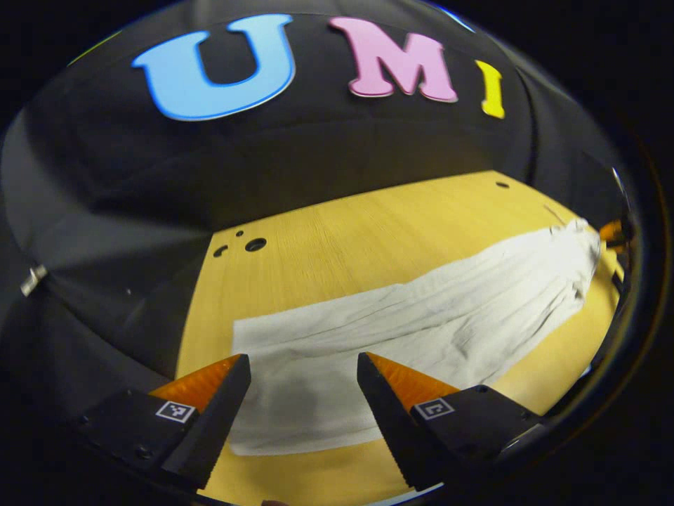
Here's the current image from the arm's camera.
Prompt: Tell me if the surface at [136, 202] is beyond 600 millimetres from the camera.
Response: No

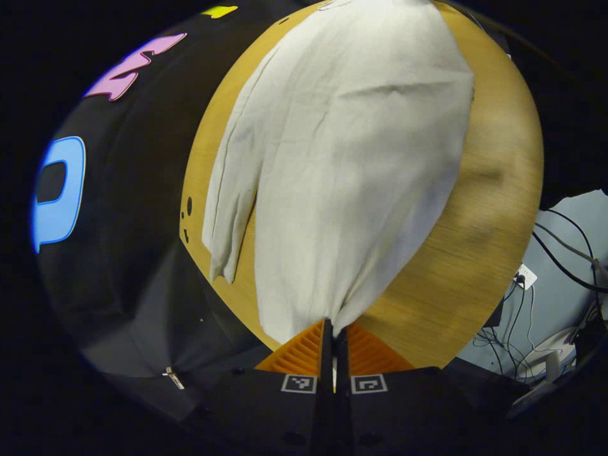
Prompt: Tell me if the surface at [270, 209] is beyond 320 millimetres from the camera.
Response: No

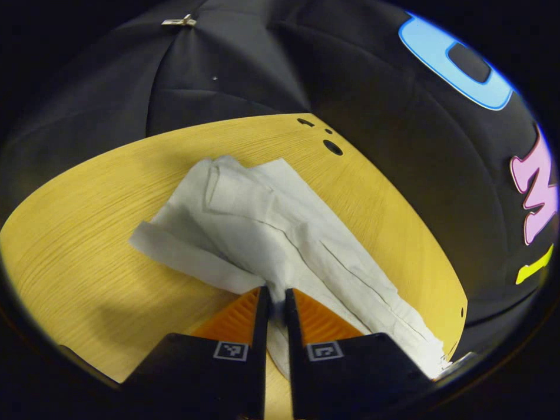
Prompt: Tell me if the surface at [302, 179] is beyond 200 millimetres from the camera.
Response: Yes

